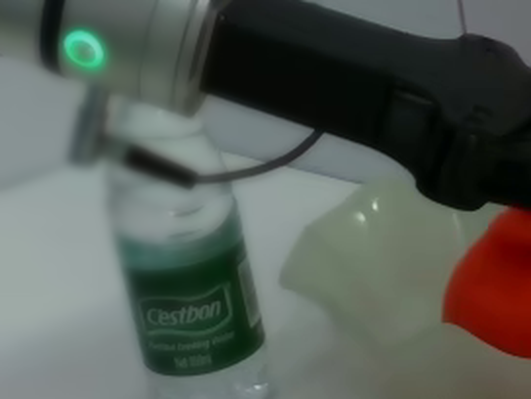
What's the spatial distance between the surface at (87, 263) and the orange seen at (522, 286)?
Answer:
About 0.353 m.
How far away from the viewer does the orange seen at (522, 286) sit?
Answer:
About 0.522 m.
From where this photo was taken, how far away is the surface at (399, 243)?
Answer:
About 0.630 m.
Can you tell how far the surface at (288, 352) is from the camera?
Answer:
About 0.617 m.
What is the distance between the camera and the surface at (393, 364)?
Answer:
About 0.529 m.
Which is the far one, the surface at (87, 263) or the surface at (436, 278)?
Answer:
The surface at (87, 263).
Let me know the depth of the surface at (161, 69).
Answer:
About 0.393 m.
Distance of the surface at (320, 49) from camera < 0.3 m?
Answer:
Nope.
